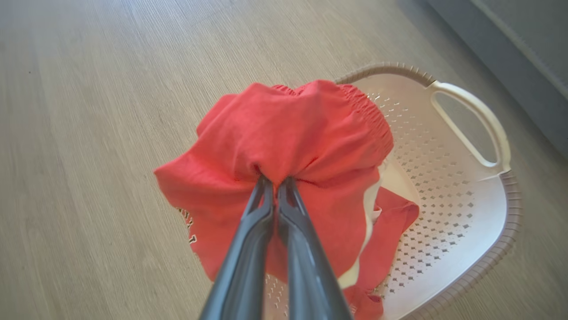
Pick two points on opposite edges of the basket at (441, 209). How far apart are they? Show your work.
Real size: about 22.5 cm
Endpoints: (414, 68), (458, 296)
Size in the image = sqrt((458 - 414)^2 + (296 - 68)^2) = 232 px
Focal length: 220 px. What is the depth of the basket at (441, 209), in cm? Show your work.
Depth = focal length * real size / size in the image = 220 * 22.5 / 232 = 21.3 cm
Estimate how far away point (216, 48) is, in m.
0.45
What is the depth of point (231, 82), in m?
0.43
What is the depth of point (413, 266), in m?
0.25
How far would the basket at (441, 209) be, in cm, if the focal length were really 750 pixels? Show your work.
Depth = focal length * real size / size in the image = 750 * 22.5 / 232 = 72.7 cm
